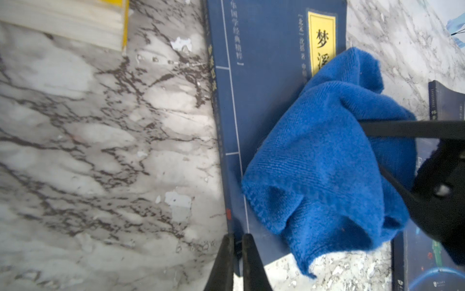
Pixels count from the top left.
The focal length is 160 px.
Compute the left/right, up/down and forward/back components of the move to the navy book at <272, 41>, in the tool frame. 0.028 m to the right, 0.098 m up, 0.077 m forward.
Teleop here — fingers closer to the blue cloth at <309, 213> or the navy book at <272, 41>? The blue cloth.
